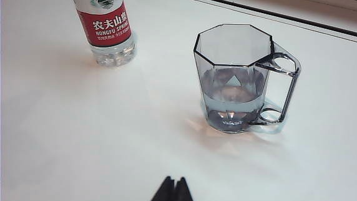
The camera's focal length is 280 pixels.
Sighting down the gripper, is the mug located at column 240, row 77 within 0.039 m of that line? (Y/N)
N
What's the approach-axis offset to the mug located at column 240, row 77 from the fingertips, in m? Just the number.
0.166
